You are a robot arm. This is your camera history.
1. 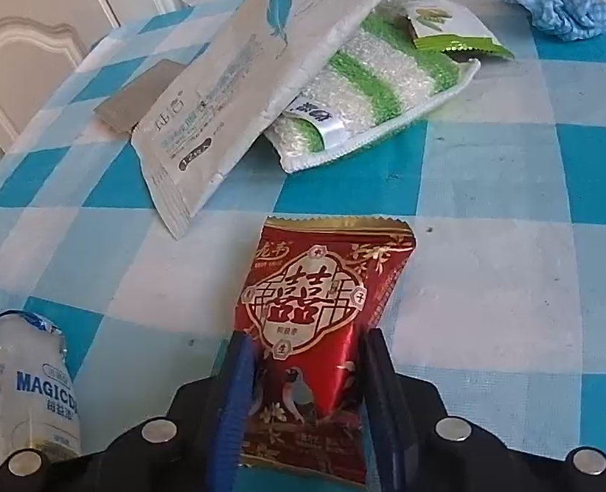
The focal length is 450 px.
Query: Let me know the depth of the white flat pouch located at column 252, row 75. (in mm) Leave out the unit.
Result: 191
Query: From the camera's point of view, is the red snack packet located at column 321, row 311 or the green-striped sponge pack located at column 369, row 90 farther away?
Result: green-striped sponge pack
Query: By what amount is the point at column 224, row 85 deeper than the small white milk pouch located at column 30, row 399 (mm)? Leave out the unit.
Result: 95
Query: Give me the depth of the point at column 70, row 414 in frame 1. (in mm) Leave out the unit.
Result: 118
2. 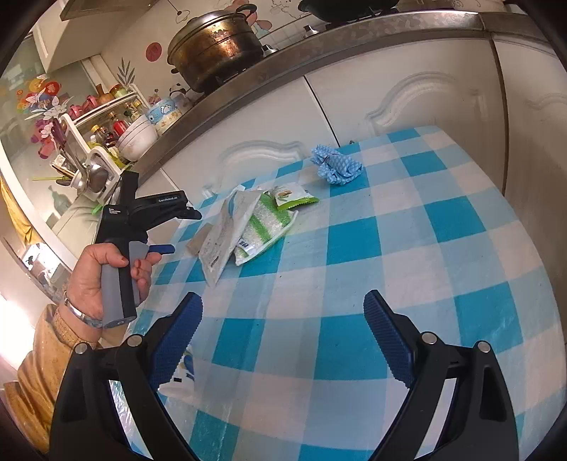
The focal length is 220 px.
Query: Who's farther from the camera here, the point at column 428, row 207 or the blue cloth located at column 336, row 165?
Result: blue cloth located at column 336, row 165
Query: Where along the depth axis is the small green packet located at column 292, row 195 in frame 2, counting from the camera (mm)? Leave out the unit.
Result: 293
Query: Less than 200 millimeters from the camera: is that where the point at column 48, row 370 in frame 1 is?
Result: yes
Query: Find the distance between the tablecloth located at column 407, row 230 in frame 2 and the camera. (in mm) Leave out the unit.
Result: 194
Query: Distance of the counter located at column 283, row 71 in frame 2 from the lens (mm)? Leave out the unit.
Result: 285
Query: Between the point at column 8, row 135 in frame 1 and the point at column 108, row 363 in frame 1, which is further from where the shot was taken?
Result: point at column 8, row 135 in frame 1
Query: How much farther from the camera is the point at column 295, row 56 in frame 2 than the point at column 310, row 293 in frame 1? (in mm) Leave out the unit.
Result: 140
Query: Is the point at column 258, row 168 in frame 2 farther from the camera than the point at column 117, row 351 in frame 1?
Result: yes
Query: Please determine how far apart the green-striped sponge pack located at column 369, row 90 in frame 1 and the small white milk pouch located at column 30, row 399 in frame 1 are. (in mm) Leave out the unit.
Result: 166
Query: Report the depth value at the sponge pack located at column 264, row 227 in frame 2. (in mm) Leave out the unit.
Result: 272
